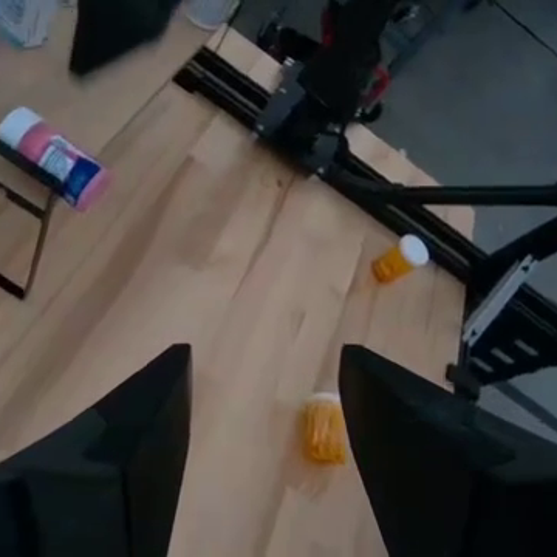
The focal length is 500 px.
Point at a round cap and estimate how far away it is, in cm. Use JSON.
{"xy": [23, 118], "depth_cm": 34.9}
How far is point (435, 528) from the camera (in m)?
0.068
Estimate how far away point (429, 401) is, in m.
0.077
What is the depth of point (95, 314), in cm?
50.7
